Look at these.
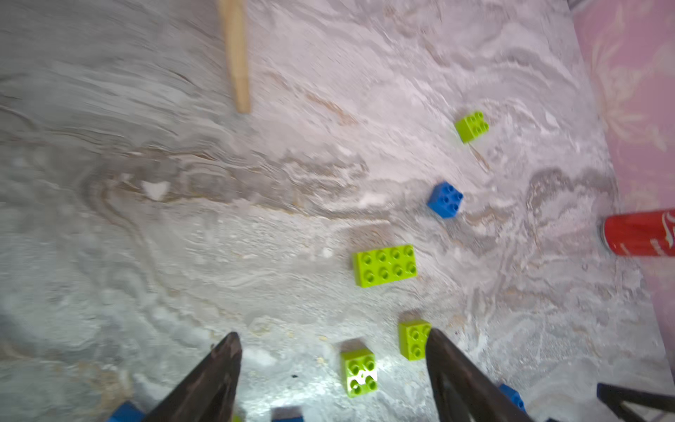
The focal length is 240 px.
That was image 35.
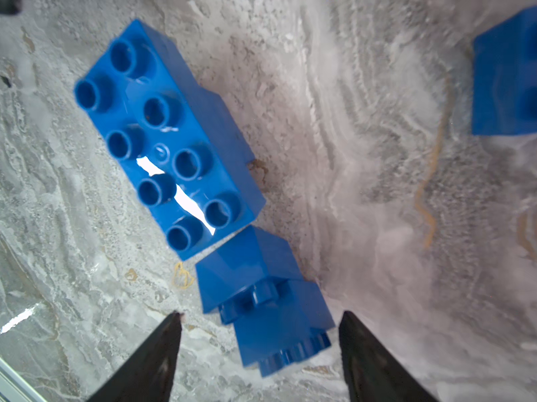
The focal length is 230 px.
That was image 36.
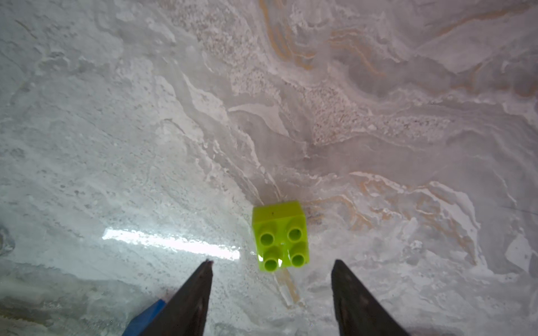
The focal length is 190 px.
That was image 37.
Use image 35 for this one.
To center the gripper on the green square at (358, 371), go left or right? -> right
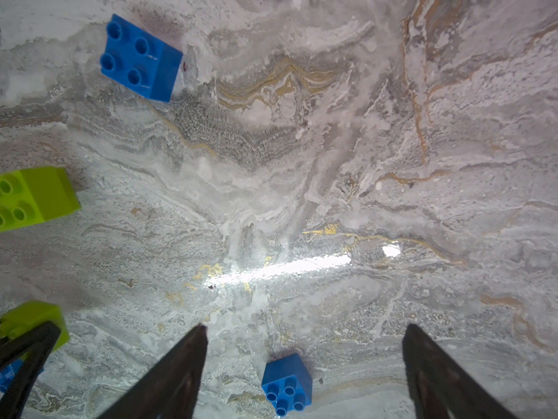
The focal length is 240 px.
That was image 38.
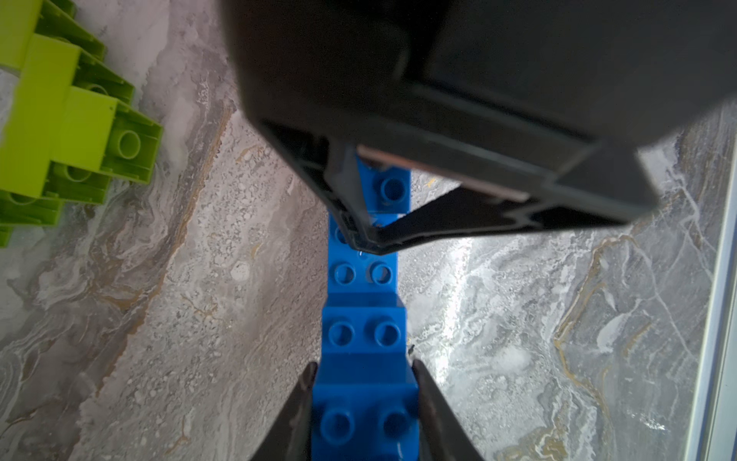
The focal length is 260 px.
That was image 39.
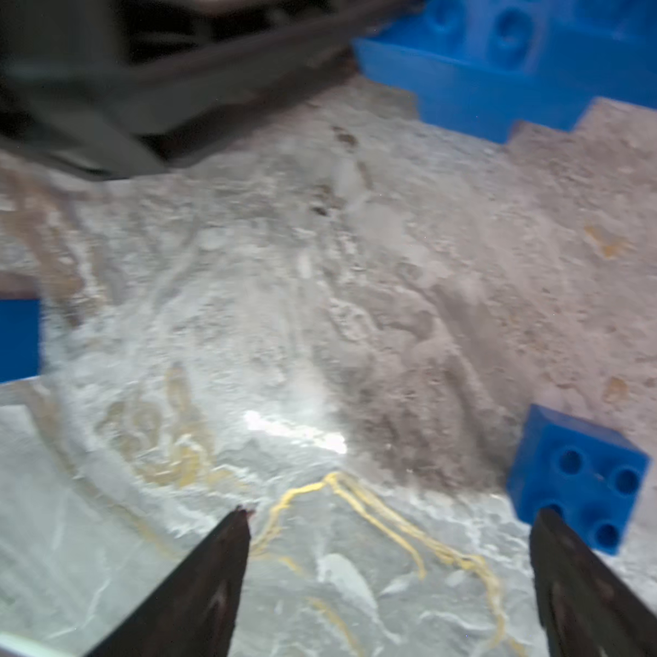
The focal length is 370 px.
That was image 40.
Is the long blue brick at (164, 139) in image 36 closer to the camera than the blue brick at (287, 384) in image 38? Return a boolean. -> true
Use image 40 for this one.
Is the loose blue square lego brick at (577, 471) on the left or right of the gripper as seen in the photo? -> right
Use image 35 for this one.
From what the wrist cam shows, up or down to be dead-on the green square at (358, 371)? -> down
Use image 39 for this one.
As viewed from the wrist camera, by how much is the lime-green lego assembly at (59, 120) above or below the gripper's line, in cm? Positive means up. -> 7.6
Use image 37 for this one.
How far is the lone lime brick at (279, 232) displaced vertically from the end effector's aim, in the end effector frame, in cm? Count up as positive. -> 0.5
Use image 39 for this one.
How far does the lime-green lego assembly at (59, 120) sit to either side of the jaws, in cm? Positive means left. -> 13.0
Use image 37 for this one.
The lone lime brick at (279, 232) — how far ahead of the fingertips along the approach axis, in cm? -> 2.0
